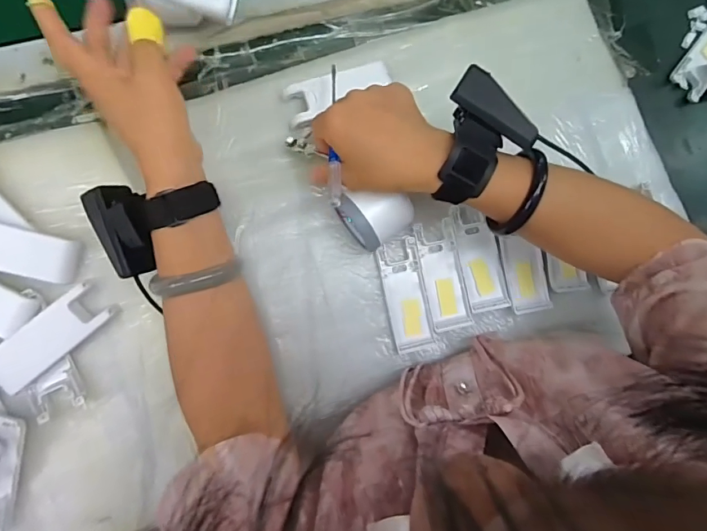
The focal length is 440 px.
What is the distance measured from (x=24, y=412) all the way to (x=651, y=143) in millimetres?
636

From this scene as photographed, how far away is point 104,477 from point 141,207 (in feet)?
0.781

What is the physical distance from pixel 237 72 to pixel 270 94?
3.7 centimetres

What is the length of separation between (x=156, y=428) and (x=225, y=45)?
354 mm

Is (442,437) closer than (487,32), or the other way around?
(442,437)

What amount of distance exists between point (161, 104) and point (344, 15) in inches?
8.41

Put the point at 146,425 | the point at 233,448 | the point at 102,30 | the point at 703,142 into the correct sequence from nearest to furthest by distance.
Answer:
the point at 233,448 < the point at 102,30 < the point at 146,425 < the point at 703,142

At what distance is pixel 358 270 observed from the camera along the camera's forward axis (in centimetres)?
42.0

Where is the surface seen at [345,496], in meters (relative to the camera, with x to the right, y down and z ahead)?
(-0.004, 0.146, 0.275)

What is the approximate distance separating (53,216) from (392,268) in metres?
0.306

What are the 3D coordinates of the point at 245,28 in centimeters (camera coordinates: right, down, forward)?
(-10.1, -22.4, 41.8)

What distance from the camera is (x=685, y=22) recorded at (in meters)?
0.466

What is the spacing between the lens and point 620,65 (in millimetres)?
444

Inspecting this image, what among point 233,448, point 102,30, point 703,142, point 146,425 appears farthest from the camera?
point 703,142

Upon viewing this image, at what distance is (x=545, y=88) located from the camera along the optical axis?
1.434 feet

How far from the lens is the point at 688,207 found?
445 mm

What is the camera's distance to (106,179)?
1.344 feet

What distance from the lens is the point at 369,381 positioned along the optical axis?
40.5cm

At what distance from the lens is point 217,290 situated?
366 mm

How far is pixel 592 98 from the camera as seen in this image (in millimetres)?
442

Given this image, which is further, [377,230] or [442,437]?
[377,230]

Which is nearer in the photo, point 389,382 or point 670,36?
point 389,382

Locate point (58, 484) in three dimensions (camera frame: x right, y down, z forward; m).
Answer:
(-0.247, 0.184, 0.380)
